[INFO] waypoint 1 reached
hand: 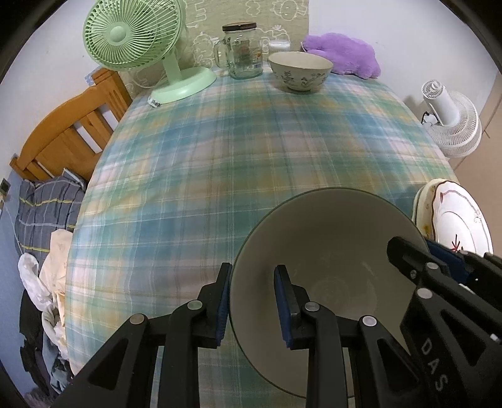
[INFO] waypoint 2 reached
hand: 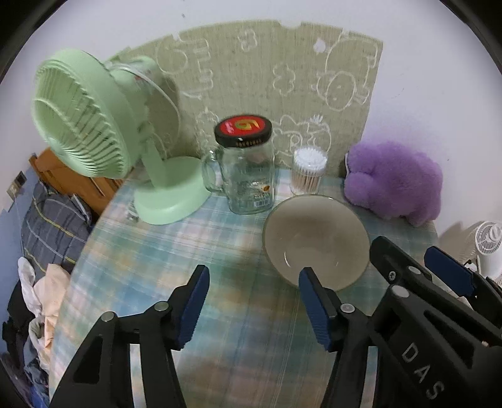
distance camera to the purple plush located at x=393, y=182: 0.246 metres
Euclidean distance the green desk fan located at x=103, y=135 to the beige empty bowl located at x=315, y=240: 0.273 metres
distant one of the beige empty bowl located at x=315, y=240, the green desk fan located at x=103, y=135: The beige empty bowl
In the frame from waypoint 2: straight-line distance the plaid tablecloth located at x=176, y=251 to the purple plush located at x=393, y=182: 0.363 metres
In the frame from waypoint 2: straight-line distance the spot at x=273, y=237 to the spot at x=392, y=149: 0.251 metres
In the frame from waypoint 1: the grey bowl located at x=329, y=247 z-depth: 0.133 metres
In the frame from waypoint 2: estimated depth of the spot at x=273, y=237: 0.214 metres
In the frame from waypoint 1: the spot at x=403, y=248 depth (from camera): 0.094 metres
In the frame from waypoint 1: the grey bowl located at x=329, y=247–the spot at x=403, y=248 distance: 0.055 metres
